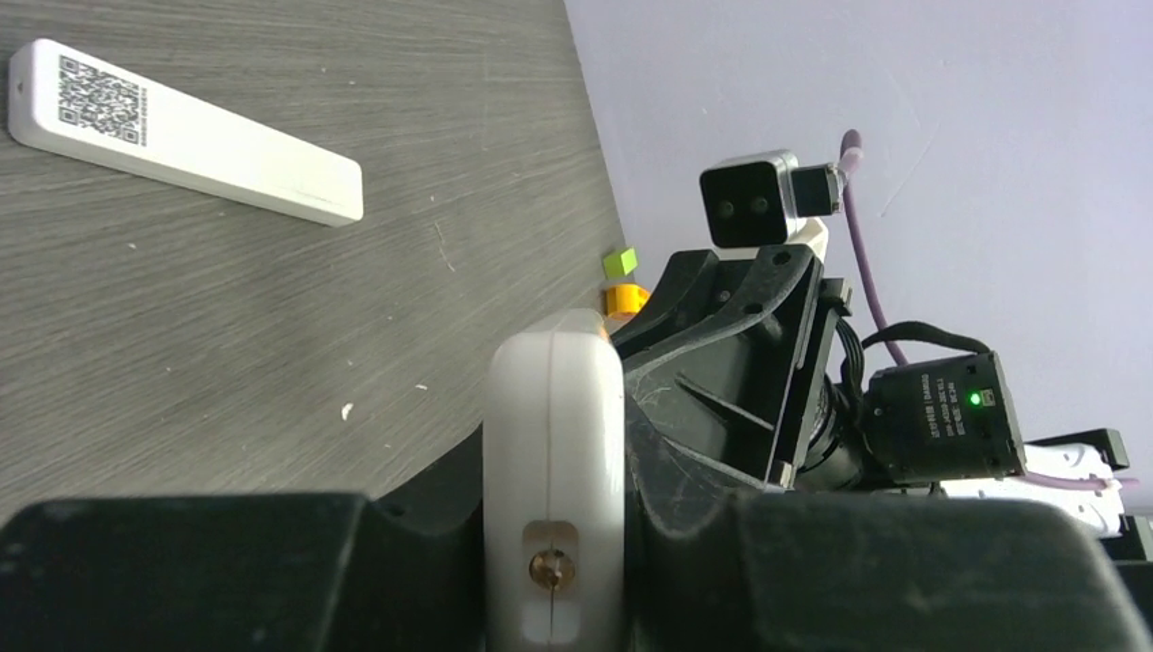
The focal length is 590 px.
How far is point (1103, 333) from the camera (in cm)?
65.1
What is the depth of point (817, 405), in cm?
24.4
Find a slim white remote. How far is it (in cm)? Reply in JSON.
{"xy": [94, 114], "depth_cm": 22.0}
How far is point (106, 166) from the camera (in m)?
0.238
